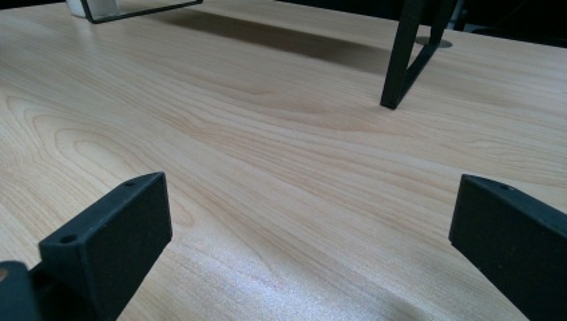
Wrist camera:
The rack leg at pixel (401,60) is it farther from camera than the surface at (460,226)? yep
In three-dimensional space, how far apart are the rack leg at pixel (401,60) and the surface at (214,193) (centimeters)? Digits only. 20.1
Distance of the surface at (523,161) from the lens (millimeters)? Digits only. 227
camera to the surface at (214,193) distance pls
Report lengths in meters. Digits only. 0.189
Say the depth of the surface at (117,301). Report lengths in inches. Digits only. 2.6
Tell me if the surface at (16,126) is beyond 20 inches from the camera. nope
